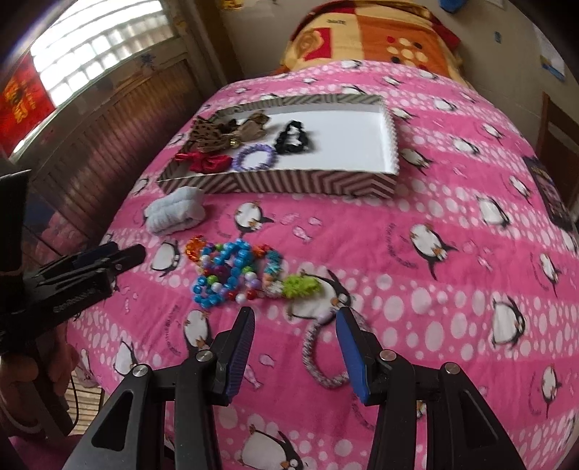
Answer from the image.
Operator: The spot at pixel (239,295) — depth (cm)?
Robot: 18.6 cm
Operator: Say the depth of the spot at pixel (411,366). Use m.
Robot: 0.067 m
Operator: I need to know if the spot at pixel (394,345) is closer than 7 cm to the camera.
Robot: no
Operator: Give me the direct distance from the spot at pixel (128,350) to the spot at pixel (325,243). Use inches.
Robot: 10.0 in
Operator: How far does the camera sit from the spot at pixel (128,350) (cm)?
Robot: 19.3 cm
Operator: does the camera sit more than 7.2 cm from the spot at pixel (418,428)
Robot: yes
